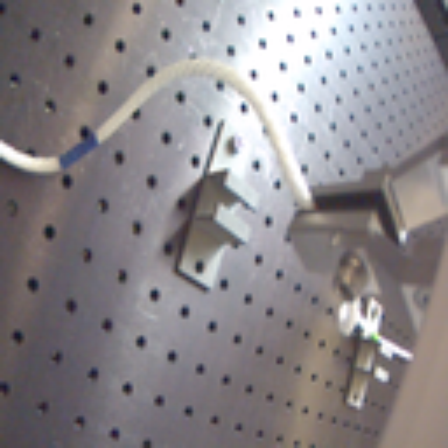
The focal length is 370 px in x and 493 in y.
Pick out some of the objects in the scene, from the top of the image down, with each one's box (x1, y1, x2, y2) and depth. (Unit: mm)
- gray metal bracket: [178, 122, 259, 290]; 238 mm
- gray metal bracket: [346, 340, 378, 410]; 364 mm

